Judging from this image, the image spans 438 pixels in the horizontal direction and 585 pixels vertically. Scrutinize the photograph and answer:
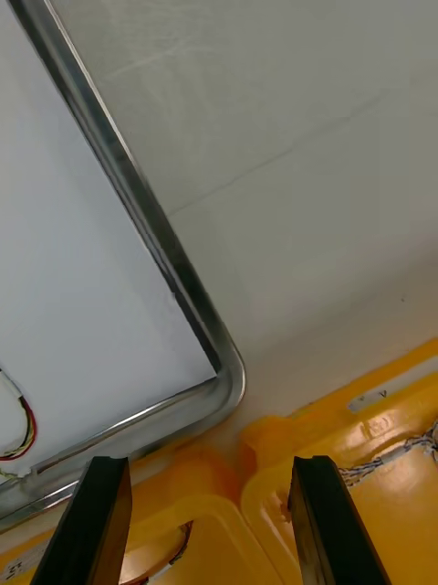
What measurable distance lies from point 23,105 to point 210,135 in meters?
0.12

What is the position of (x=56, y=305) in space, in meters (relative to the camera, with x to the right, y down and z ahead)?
(-0.112, 0.010, 0.260)

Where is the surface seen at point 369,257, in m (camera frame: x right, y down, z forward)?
(0.117, -0.026, 0.267)

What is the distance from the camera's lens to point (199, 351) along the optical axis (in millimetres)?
268

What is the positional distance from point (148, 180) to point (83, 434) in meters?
0.20

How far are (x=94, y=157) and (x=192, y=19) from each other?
110 millimetres

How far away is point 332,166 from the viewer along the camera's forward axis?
0.25m

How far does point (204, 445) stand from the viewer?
11.24 inches

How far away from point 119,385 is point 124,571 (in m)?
0.17

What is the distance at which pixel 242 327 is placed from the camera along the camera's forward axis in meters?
0.27

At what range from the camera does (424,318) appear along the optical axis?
0.910ft

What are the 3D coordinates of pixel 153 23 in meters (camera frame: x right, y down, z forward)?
(-0.037, -0.175, 0.232)

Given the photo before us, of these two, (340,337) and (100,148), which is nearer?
(100,148)

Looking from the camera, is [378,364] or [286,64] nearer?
[286,64]

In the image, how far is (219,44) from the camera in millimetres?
236

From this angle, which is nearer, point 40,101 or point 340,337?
point 40,101

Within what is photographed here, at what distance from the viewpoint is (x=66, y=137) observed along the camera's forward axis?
0.788 ft

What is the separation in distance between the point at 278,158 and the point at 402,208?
0.325 ft

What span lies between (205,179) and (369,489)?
283mm

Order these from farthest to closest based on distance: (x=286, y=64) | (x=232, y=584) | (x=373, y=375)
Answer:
(x=232, y=584)
(x=373, y=375)
(x=286, y=64)

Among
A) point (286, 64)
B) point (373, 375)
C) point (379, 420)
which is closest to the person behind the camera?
point (379, 420)

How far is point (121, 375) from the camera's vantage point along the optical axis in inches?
10.66

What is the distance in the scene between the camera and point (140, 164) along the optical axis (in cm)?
24.7
